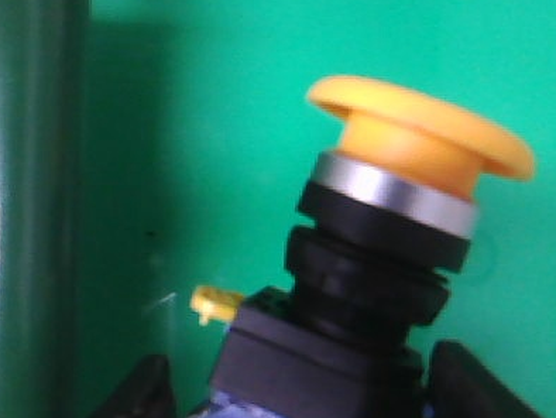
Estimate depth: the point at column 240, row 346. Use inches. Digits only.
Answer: 3.9
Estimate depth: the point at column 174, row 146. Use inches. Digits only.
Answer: 7.0
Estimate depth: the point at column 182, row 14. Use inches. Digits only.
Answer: 7.1
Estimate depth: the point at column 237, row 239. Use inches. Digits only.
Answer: 7.0
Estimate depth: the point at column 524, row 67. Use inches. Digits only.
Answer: 7.4
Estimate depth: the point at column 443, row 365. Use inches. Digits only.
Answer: 4.1
